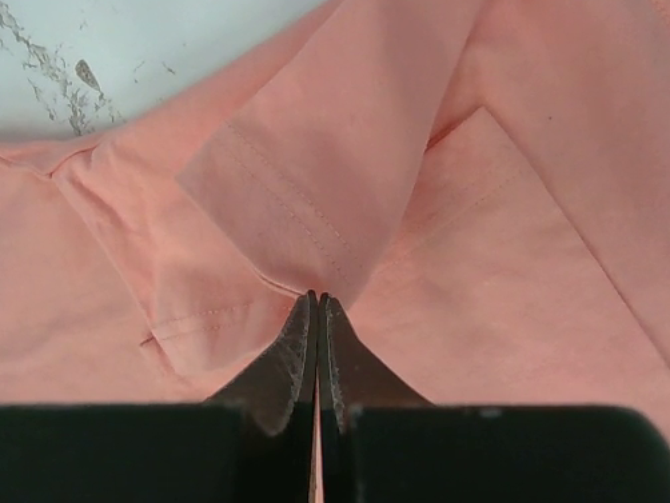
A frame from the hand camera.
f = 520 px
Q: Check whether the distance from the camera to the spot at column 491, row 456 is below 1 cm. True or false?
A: false
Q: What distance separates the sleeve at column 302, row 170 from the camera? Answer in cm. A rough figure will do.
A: 18 cm
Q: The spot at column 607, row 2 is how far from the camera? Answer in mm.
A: 172 mm
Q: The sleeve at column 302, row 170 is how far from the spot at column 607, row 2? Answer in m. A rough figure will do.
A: 0.12 m
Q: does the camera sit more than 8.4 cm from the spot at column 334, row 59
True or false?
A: true
